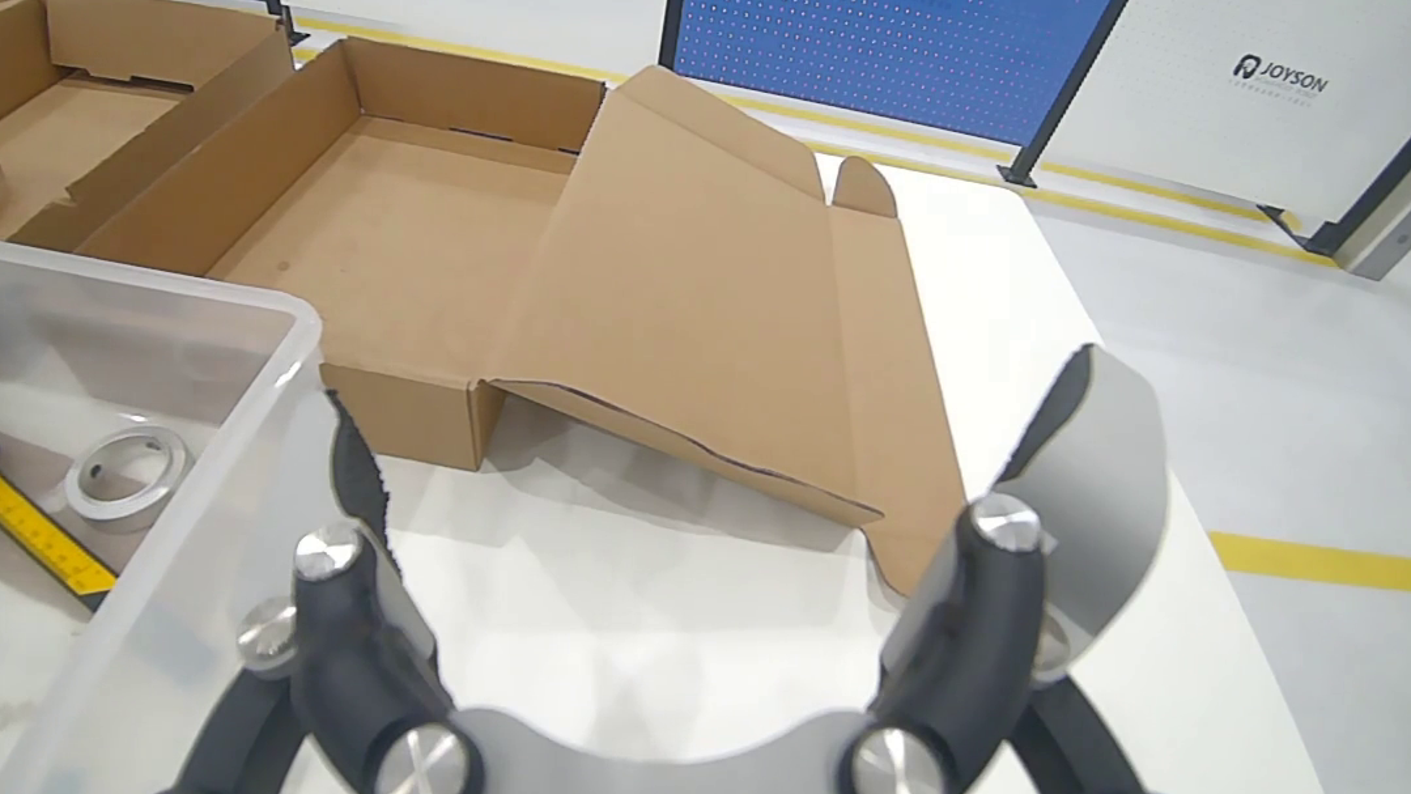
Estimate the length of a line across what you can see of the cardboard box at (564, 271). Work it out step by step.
Actual size ≈ 47.9 cm
Edges: (173, 168), (934, 370)
Size in pixels = √((934 - 173)² + (370 - 168)²) = 787 px
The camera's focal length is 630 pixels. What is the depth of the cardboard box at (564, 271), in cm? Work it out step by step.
Depth = focal length × actual size / size in pixels = 630 × 47.9 / 787 = 38.3 cm
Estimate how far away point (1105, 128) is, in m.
2.341
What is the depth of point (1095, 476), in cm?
8.5
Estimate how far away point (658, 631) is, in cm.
27.5
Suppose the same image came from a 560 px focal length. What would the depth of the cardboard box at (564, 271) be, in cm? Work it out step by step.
Depth = focal length × actual size / size in pixels = 560 × 47.9 / 787 = 34.1 cm
